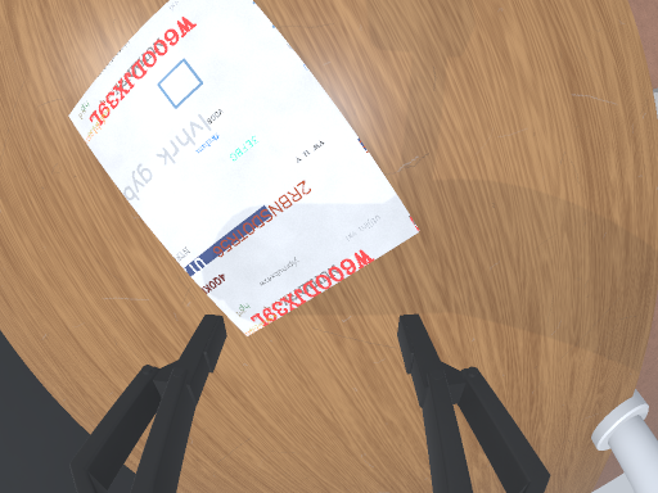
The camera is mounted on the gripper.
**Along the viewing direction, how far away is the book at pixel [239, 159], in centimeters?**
16.0 cm

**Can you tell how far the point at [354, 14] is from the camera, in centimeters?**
14.0 cm

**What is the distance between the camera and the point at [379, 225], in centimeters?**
17.3 cm

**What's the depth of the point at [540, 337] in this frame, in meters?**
0.218 m

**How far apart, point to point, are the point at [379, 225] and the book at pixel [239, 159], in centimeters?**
7.9 cm

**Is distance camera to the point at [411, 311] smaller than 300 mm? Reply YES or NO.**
YES

